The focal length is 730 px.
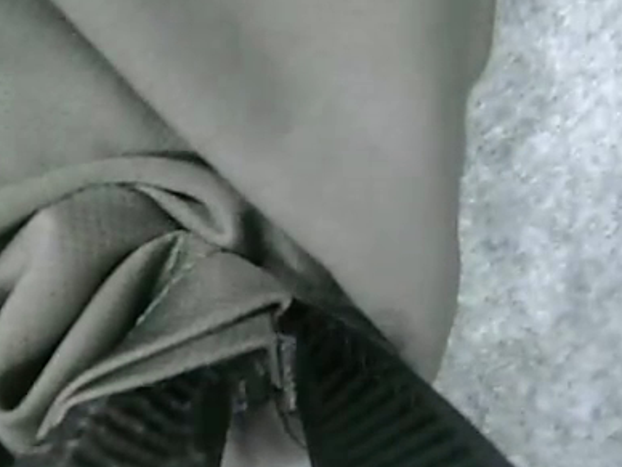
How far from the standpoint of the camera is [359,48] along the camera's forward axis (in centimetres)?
10.3

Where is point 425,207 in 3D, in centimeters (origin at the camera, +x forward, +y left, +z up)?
(10.9, -1.7, 0.4)

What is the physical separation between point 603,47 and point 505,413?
0.07 metres

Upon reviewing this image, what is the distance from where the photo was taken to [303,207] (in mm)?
109

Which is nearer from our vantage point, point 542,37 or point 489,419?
point 542,37

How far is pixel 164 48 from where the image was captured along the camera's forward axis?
0.10 metres

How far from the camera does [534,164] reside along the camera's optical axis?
11.8cm

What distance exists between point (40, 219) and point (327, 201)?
0.04m

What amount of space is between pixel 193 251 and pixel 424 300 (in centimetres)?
3.7

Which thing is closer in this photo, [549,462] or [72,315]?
[72,315]

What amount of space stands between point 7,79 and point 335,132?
49 millimetres

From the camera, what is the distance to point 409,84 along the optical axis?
103 millimetres

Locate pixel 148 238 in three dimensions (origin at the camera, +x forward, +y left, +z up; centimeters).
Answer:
(11.5, 2.6, -0.1)

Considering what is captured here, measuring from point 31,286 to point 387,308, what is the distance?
55 mm

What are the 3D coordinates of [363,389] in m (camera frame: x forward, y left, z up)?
(0.106, -0.008, -0.023)

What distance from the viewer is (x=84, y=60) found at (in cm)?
10.6

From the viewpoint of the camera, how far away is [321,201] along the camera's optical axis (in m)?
0.11

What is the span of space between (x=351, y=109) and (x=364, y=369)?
38 millimetres

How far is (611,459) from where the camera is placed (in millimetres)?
137

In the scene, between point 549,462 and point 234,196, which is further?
point 549,462

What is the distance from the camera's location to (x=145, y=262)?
0.11 m
